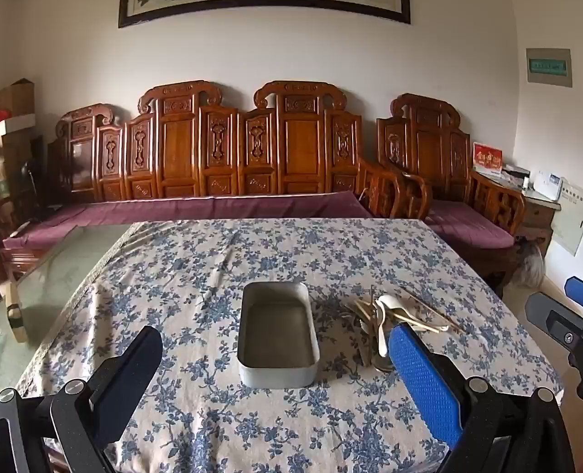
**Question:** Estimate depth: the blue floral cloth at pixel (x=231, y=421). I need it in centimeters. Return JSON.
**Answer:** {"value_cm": 32.2}

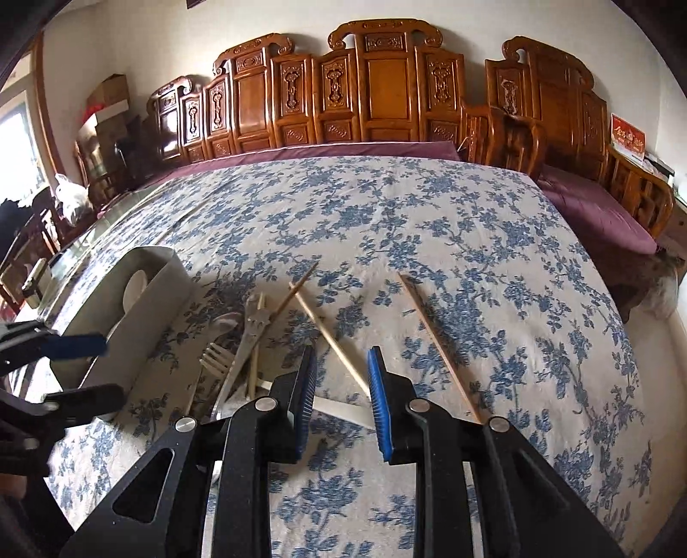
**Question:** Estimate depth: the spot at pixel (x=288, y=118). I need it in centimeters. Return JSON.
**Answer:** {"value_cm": 108.9}

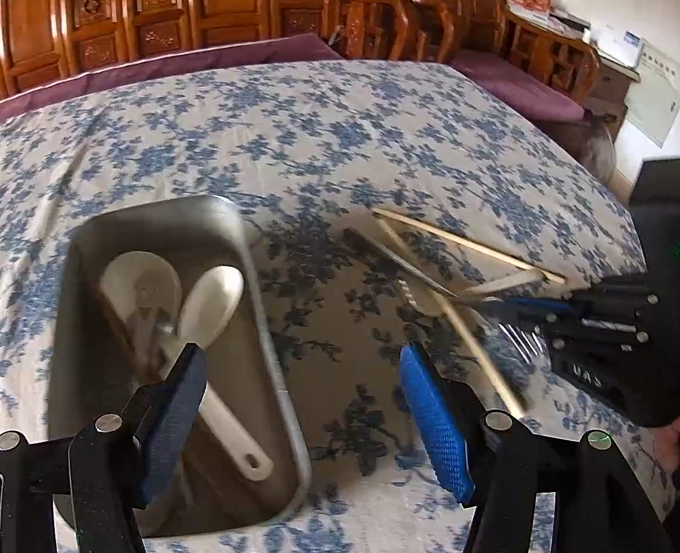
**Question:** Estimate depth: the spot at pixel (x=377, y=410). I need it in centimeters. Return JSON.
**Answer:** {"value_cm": 21.4}

